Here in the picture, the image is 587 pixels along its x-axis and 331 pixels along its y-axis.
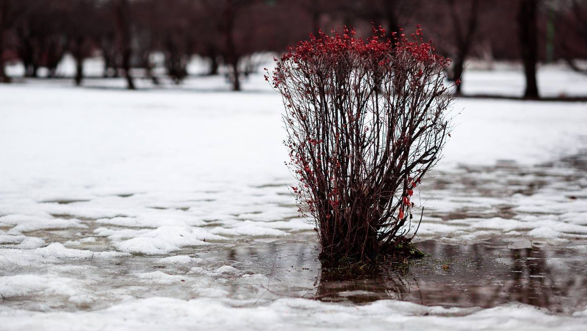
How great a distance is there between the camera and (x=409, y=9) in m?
32.2

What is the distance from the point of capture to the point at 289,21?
173 feet

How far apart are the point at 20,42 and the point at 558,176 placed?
1881 inches

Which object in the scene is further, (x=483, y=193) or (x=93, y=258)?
(x=483, y=193)

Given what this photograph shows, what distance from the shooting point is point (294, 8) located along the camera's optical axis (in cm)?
4637

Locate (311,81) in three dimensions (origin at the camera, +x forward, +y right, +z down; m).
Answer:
(4.93, 0.12, -0.58)

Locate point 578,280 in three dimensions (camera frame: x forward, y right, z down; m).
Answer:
(4.92, 1.95, 0.79)

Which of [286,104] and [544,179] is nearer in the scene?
[286,104]

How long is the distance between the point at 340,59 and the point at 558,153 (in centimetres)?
879

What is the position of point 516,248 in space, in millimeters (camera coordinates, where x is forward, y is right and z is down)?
(5900, 1834, 685)

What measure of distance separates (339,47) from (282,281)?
64.6 inches

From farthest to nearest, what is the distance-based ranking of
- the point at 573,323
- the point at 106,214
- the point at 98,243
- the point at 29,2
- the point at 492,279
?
the point at 29,2 > the point at 106,214 > the point at 98,243 > the point at 492,279 > the point at 573,323

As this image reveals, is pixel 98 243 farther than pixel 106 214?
No

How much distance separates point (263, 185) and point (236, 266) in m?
3.98

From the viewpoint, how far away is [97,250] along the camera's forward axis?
5708 millimetres

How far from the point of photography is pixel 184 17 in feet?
158

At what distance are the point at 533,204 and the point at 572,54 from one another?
126ft

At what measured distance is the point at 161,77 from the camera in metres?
53.1

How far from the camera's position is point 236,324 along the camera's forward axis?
3.99 m

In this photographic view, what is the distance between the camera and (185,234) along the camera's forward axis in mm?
6197

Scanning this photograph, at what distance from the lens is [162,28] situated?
47969mm

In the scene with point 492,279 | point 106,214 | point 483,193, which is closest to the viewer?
point 492,279

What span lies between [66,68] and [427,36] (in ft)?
129
